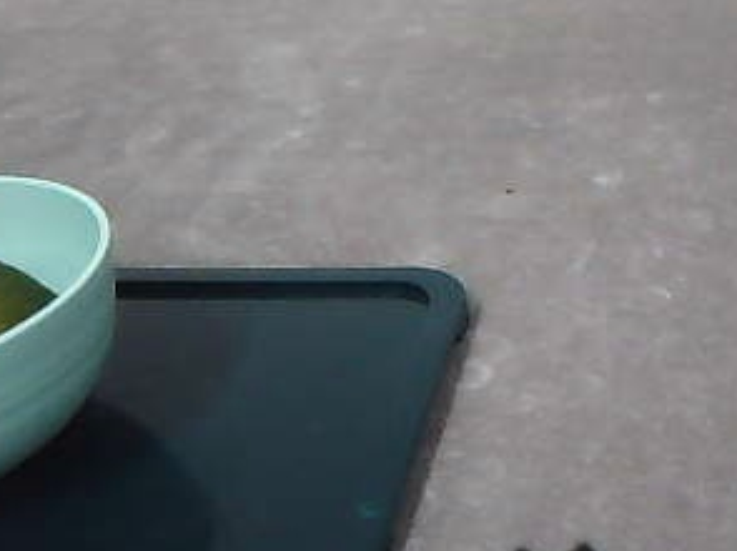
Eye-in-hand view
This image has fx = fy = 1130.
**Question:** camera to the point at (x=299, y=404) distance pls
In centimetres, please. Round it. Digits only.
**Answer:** 35

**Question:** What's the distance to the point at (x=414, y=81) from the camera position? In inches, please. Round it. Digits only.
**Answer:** 23

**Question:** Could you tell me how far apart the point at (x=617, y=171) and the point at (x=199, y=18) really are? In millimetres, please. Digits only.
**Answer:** 334

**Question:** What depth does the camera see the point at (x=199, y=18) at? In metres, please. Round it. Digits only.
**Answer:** 0.70

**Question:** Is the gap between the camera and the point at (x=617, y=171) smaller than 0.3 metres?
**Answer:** No

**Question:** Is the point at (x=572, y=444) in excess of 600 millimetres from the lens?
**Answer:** No

